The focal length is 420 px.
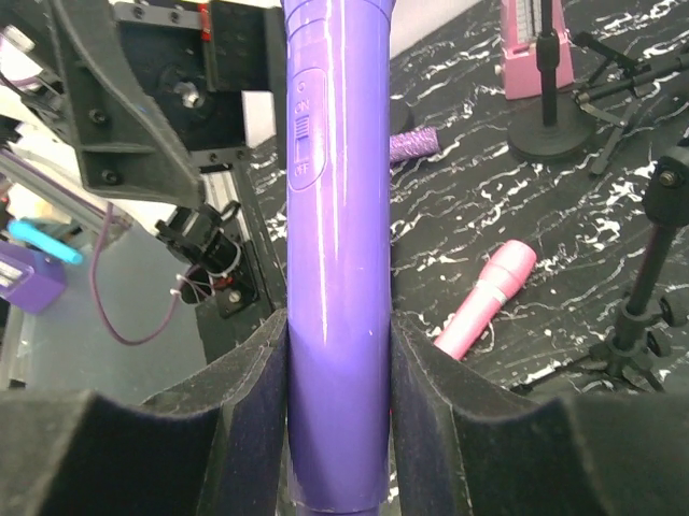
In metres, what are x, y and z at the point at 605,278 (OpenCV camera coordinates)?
(0.279, 0.018, 0.449)

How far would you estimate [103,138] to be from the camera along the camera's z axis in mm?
207

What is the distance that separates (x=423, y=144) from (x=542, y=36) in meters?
0.20

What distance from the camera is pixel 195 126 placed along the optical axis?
257 millimetres

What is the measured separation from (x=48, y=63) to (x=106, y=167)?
0.360 feet

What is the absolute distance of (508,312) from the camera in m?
0.47

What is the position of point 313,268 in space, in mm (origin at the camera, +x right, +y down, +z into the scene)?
(-9, 2, 122)

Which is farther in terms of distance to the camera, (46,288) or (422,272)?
(46,288)

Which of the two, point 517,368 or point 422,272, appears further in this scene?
point 422,272

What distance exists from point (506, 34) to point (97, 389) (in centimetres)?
82.6

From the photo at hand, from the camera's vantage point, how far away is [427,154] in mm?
637

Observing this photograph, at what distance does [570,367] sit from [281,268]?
40.8cm

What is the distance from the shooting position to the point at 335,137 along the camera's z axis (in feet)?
0.41

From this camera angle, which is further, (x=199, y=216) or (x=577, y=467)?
(x=199, y=216)

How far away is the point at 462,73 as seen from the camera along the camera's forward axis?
70.4 centimetres

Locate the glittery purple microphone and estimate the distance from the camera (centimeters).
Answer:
(411, 143), 62.5 centimeters

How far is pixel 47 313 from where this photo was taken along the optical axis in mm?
853

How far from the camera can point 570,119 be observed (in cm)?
56.3
